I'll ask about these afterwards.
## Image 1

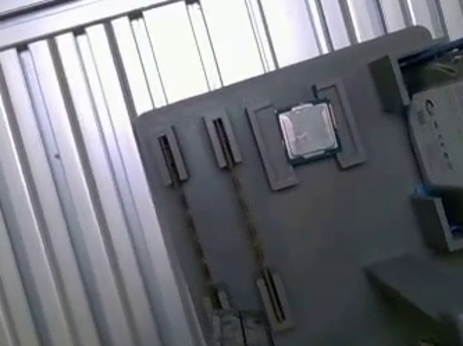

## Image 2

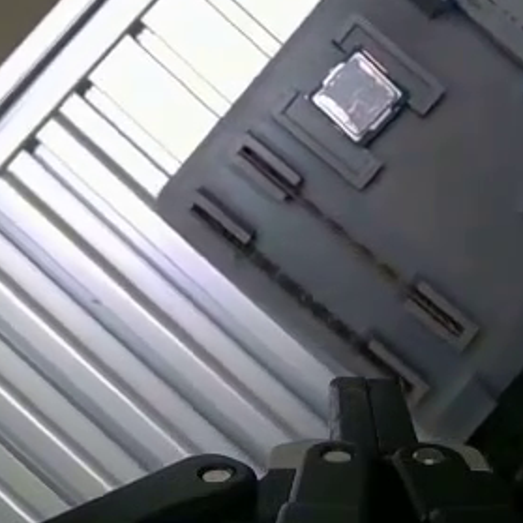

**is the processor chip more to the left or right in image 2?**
Right.

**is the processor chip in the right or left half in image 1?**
Right.

